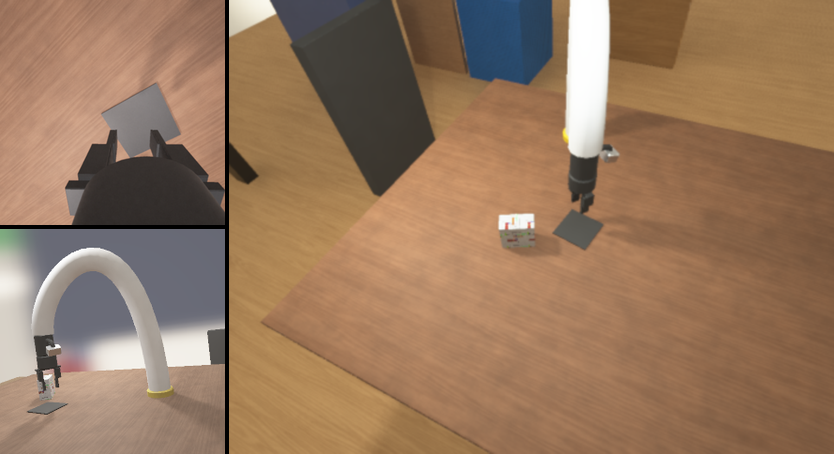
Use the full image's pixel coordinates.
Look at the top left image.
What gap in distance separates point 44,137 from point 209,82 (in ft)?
0.95

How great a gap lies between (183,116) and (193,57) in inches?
3.57

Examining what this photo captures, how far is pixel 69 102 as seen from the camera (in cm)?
20.2

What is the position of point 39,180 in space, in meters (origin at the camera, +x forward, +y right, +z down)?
(0.260, -0.149, 0.141)

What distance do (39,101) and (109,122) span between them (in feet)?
0.39

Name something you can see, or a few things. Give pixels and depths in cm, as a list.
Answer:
- tile (141, 120): 19.6 cm

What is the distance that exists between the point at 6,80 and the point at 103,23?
17.0 centimetres

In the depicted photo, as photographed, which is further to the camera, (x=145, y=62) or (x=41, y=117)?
(x=41, y=117)

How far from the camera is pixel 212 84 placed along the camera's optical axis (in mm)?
172

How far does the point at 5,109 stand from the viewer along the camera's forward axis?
0.705ft

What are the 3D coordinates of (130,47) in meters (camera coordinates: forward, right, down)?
(0.168, 0.026, -0.092)

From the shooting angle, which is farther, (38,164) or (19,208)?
(19,208)

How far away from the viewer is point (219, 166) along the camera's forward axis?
215mm

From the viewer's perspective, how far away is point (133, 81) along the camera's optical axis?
0.18 meters

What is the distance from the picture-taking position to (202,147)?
0.21m

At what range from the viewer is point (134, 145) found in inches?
8.35

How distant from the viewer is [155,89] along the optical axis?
179mm

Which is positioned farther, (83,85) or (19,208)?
(19,208)
